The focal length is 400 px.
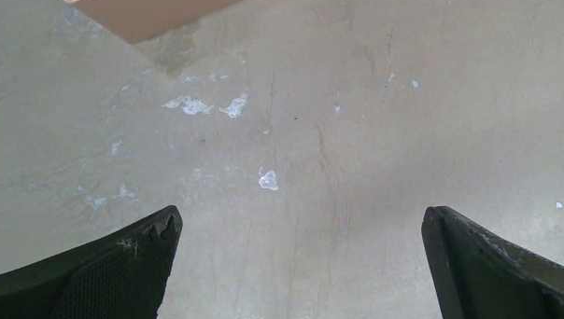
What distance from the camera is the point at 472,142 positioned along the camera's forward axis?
1.091ft

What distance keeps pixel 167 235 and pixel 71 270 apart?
4.9 centimetres

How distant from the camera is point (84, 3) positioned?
281 millimetres

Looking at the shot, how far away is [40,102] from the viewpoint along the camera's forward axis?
36.8 cm

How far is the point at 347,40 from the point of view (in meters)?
0.345

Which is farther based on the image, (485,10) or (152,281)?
(485,10)

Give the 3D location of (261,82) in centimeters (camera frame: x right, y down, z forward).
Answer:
(-1.6, -6.7, 35.1)

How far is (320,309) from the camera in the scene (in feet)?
1.119

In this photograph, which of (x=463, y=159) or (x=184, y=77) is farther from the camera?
(x=184, y=77)

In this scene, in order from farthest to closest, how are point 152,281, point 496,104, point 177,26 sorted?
point 177,26, point 496,104, point 152,281

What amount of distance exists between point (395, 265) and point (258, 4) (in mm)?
256

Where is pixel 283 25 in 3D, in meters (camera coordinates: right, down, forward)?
(0.002, -0.118, 0.351)

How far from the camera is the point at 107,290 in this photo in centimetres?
10.6

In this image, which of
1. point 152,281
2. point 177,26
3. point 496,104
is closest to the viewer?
point 152,281

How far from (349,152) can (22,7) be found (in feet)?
1.020

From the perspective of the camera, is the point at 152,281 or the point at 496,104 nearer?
the point at 152,281

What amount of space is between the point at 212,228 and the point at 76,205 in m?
0.117

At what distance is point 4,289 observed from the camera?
0.082m

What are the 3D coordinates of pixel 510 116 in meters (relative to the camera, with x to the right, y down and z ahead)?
(0.201, -0.038, 0.330)

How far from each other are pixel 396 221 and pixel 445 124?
9.5cm

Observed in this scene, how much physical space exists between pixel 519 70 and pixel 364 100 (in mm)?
142

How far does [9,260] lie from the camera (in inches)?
14.42

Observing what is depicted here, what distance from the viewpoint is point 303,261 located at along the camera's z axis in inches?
13.52
